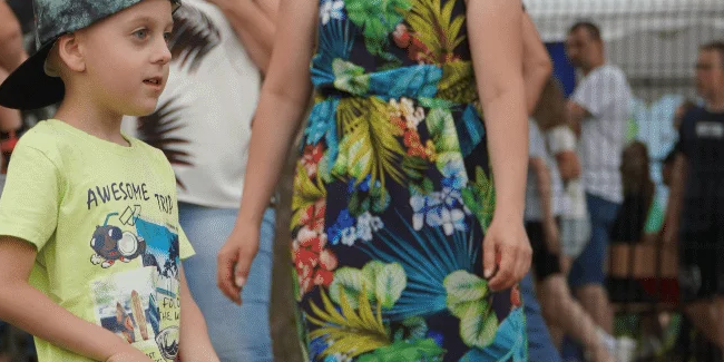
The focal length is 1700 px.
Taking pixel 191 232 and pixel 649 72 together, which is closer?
pixel 191 232

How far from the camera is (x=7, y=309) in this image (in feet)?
8.97

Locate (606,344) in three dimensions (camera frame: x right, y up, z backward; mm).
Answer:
(1326, -888, -9386)

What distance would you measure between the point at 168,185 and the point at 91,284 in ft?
0.93

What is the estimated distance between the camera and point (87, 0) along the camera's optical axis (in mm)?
2790

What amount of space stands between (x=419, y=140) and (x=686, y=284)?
20.1 feet

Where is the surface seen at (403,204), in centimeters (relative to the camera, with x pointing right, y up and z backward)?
(9, -5, -363)

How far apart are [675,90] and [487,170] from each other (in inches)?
249

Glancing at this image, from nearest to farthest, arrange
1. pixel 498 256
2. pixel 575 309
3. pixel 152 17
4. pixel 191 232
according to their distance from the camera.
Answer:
pixel 152 17, pixel 498 256, pixel 191 232, pixel 575 309

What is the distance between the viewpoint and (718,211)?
9.36m

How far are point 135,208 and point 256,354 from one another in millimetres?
1491

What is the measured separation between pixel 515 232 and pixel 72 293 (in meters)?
1.05

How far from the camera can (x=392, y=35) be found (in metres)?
3.61

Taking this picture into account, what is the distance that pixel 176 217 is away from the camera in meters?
3.00

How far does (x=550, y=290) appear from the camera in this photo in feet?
30.6

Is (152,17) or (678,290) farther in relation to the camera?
(678,290)

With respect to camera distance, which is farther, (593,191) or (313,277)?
(593,191)

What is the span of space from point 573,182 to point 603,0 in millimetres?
1269

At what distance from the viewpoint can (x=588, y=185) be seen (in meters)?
9.45

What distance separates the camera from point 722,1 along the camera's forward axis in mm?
9682

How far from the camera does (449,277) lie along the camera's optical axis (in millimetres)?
3616

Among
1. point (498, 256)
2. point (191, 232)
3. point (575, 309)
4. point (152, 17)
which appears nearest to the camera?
point (152, 17)

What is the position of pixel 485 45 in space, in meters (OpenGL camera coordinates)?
(0.26, 0.29, -3.59)
